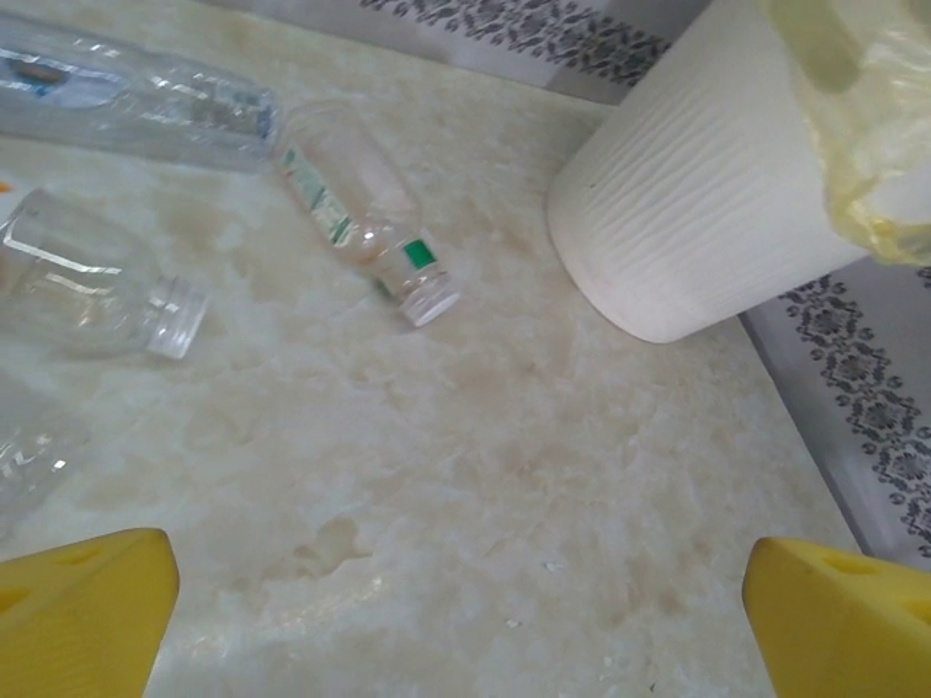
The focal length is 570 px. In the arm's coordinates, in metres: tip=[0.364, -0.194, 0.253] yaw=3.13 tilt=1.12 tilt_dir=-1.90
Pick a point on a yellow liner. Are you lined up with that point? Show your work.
Yellow liner: at (858, 130)
Going straight down, the gripper lands at: (176, 659)
Gap right in the image: about 0.259 m
Gap up in the image: about 0.274 m
Image right, in the arm's axes = (cos(yaw), sin(yaw)) = (cos(3.13), sin(3.13)) = (-1.000, 0.012)
Image up, in the arm's axes = (-sin(yaw), cos(yaw)) = (-0.012, -1.000)
Move = gap right * image right + gap up * image up = 0.259 * (-1.000, 0.012) + 0.274 * (-0.012, -1.000) = (-0.262, -0.271) m
New position = tip + move = (0.364, -0.194) + (-0.262, -0.271) = (0.102, -0.465) m
Length of the move = sqrt((-0.262)^2 + (-0.271)^2) = 0.377 m
Lined up (within 0.02 m)? 0.377 >= 0.02, so no
